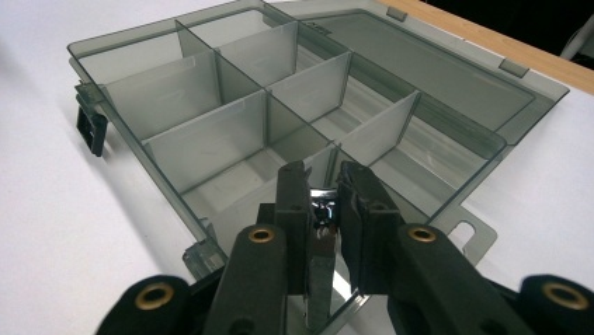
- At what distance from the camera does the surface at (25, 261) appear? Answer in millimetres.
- About 131 mm
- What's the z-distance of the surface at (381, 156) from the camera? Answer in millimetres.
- About 183 mm
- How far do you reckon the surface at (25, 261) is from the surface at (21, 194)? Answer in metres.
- About 0.041 m
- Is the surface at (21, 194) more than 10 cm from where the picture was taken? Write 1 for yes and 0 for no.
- 1
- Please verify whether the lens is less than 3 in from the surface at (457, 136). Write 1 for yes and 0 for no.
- 0
